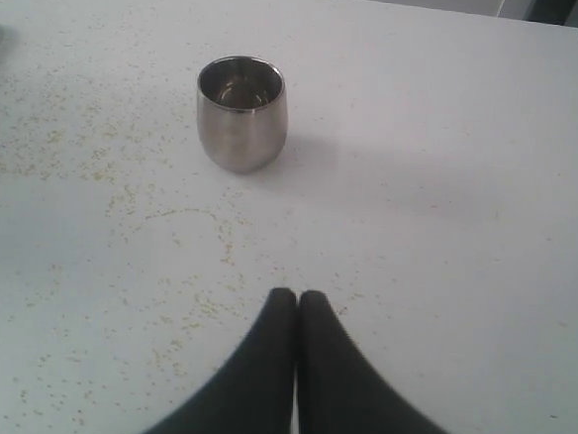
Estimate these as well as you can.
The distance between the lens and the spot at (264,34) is 541 mm.
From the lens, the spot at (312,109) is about 467 mm away.
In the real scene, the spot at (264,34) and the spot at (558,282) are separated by 384 mm, point to point.
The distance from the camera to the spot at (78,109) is 453 mm.
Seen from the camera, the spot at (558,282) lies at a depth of 361 mm.
